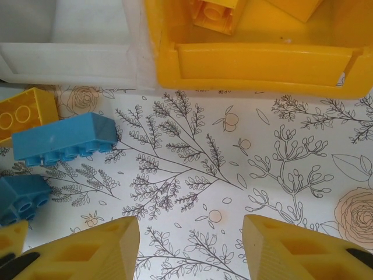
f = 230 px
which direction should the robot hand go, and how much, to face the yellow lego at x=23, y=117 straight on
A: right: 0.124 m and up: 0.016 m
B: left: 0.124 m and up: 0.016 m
B
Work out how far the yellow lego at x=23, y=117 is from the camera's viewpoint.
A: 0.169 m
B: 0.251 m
A
